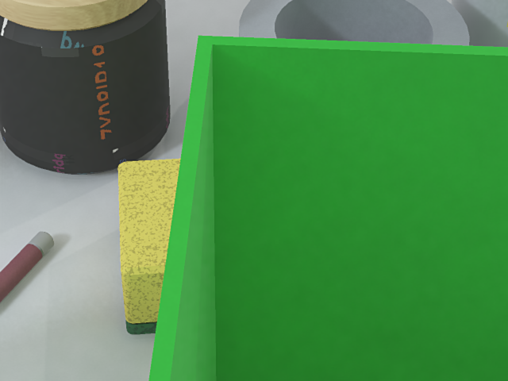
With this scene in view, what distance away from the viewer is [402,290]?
1.160 ft

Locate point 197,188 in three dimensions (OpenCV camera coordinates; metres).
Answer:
(-0.014, 0.000, 0.258)

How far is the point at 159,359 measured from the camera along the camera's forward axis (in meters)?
0.211

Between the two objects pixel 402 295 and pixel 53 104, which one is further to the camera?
pixel 53 104

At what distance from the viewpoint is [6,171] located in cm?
50.8

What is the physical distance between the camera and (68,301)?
1.471ft

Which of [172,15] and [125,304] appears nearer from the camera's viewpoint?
[125,304]

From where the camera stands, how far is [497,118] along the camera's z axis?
0.998ft

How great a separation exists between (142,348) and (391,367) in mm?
106

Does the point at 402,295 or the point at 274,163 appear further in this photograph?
the point at 402,295

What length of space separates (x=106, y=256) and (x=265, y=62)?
19.6cm

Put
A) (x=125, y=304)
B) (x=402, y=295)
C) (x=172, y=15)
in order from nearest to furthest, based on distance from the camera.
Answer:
(x=402, y=295) → (x=125, y=304) → (x=172, y=15)

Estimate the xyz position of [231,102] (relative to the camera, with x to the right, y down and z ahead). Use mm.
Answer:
(-6, -25, 304)

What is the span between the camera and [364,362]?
0.379 metres

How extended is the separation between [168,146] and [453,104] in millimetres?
242

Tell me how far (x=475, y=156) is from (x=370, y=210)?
0.037 meters

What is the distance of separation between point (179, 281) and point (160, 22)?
0.887 ft

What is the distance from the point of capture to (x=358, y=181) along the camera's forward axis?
322mm

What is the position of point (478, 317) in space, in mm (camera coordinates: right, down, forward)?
(75, 42, 361)

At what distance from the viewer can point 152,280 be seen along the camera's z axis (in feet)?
1.358

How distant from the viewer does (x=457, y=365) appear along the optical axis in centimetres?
37.8

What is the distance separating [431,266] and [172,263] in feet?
0.450

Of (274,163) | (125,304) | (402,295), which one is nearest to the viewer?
(274,163)
